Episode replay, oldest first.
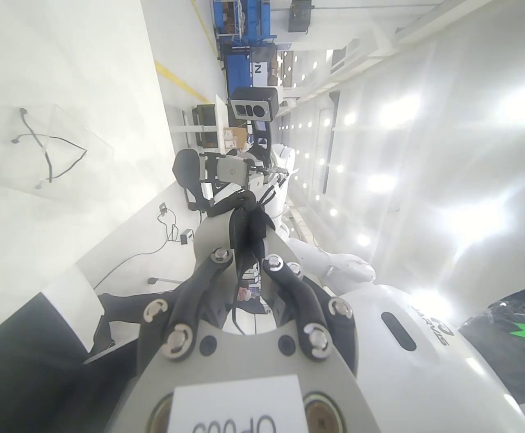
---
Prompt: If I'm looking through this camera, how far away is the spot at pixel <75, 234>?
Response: 272 millimeters from the camera.

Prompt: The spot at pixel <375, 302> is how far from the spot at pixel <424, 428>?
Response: It comes to 177 millimeters.

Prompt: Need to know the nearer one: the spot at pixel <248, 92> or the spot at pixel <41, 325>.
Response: The spot at pixel <248, 92> is closer to the camera.

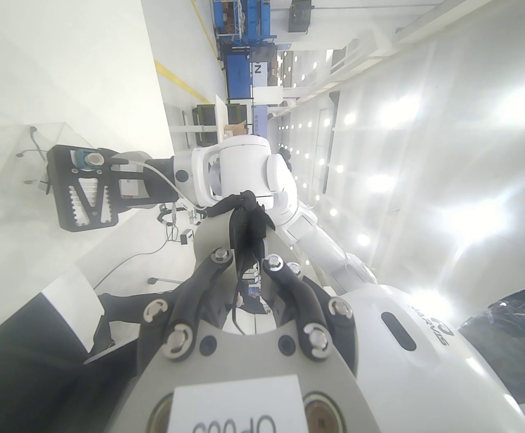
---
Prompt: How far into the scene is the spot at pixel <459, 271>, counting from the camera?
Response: I'd say 3184 millimeters.

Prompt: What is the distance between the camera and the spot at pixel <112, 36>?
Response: 356 millimeters from the camera.

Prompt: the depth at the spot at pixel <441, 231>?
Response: The camera is 3379 millimeters from the spot at pixel <441, 231>.

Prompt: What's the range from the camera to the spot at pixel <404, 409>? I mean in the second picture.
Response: Looks like 259 millimeters.

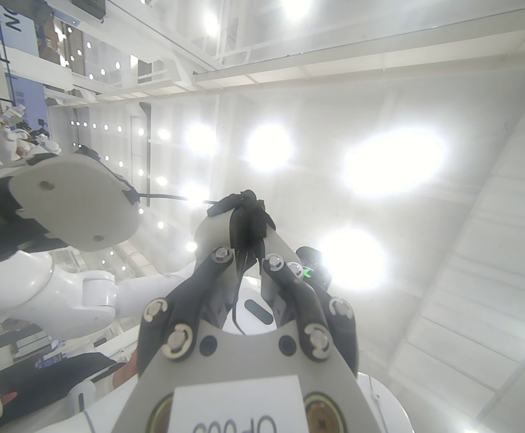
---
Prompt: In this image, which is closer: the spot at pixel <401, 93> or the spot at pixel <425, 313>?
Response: The spot at pixel <401, 93> is in front.

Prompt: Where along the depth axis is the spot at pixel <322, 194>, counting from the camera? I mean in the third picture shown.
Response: Roughly 4215 millimeters from the viewpoint.

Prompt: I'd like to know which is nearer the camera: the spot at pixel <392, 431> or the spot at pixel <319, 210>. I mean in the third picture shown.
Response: The spot at pixel <392, 431> is nearer the lens.

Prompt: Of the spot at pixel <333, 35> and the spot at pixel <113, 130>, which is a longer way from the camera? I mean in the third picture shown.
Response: That would be the spot at pixel <113, 130>.

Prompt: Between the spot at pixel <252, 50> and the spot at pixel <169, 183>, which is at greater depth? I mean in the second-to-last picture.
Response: The spot at pixel <252, 50> is further away.

